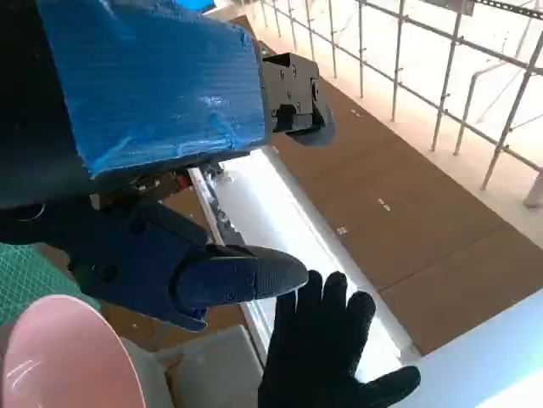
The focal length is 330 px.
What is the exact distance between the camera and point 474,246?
5.397 feet

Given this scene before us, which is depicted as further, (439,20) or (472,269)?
(439,20)

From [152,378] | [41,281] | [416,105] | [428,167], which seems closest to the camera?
[41,281]

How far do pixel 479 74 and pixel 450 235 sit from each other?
5.096 feet

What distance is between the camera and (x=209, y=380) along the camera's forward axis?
1.26 metres

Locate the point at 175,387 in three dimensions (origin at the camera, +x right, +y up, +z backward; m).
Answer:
(-0.360, -0.684, -1.249)

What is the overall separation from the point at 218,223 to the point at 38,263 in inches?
71.61

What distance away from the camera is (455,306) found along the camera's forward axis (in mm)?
1474

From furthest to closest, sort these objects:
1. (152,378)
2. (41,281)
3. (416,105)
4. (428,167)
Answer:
(416,105) → (428,167) → (152,378) → (41,281)

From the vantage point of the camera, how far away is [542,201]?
2162 mm

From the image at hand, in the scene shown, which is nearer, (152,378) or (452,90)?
(152,378)

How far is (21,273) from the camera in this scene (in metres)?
0.42

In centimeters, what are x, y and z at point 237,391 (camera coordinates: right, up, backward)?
(-12.3, -68.4, -122.3)

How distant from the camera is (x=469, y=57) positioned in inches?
101.36

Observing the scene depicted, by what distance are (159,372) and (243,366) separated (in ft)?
1.02

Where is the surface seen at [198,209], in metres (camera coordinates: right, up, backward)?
(-0.498, -0.023, -2.297)

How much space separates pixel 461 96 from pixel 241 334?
102.19 inches

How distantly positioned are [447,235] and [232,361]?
4.046 ft

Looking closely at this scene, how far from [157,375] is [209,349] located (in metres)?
0.22

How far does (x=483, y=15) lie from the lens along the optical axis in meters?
2.38

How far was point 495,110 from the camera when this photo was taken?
2.51 m

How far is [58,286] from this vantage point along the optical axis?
1.593 feet
